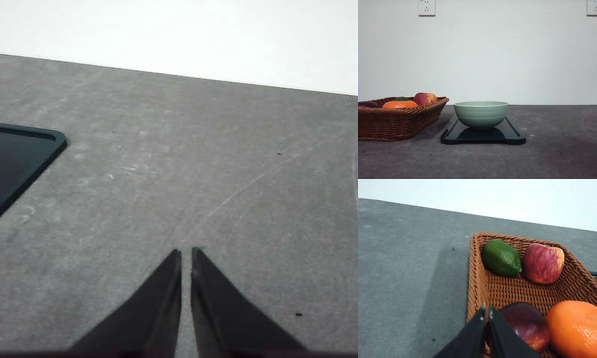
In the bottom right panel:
### Which has the larger distance to the camera, the red apple at (543, 262) or the dark red fruit at (526, 323)?
I'd go with the red apple.

### Tell me the depth offset from the spot at (470, 329) to the green avocado at (501, 258).
That's about 25.8 cm.

### I need to know which of the orange at (581, 331) and the spot at (487, 303) is farther from the camera.
The spot at (487, 303) is deeper.

